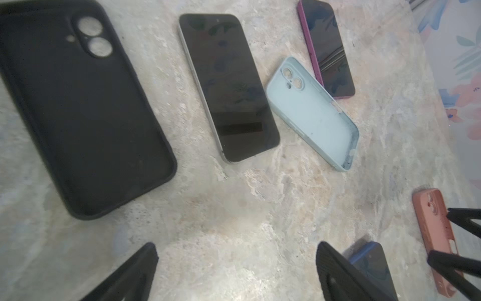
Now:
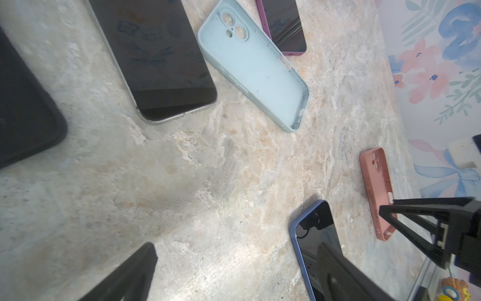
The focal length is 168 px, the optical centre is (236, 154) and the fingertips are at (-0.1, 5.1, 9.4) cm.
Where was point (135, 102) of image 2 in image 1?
[221, 147]
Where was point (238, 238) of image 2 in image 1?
[294, 272]
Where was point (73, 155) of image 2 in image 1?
[178, 188]
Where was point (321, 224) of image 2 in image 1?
[374, 268]
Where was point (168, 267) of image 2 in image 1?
[237, 291]
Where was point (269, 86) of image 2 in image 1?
[322, 129]
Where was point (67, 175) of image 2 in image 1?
[173, 204]
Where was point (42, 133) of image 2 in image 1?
[164, 172]
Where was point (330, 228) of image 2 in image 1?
[386, 274]
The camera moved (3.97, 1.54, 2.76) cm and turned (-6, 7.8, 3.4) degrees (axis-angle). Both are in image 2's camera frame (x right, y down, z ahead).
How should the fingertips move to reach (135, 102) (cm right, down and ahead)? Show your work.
Same point in image 1: (221, 147)
Lens distortion: small
With the camera's turn undone = (221, 147) rotated by (6, -7.8, -3.4) degrees = (196, 130)
Parallax in x = 196 - 135 = 61 px
Pixels from centre = 196 - 236 = -40 px
Depth = (focal length * move right - pixels from centre * move ahead) / parallax = (168 * 3.97 - (-40) * 2.76) / 61 = (666.96 - (-110.4)) / 61 = 777.36 / 61 = 12.7 cm
Right of the camera: about -7.6 cm
Down from the camera: about -3.6 cm
From the fingertips = (right, down, depth) - fingertips = (-7.6, -3.6, 12.7) - (-0.1, 5.1, 9.4) = (-7.5, -8.7, 3.3) cm
If I closed now, would that point be between the fingertips? no
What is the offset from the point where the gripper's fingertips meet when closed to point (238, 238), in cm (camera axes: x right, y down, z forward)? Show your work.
Same point in image 1: (294, 272)
Lens distortion: small
With the camera's turn undone = (294, 272) rotated by (6, -7.8, -3.4) degrees = (272, 241)
Parallax in x = 272 - 238 = 34 px
Pixels from centre = 272 - 236 = 36 px
Depth = (focal length * move right - pixels from centre * move ahead) / parallax = (168 * 3.97 - 36 * 2.76) / 34 = (666.96 - 99.36) / 34 = 567.6 / 34 = 16.7 cm
Right of the camera: about 0.2 cm
Down from the camera: about 7.8 cm
From the fingertips = (right, down, depth) - fingertips = (0.2, 7.8, 16.7) - (-0.1, 5.1, 9.4) = (0.3, 2.7, 7.3) cm
If I closed now, would that point be between the fingertips? no
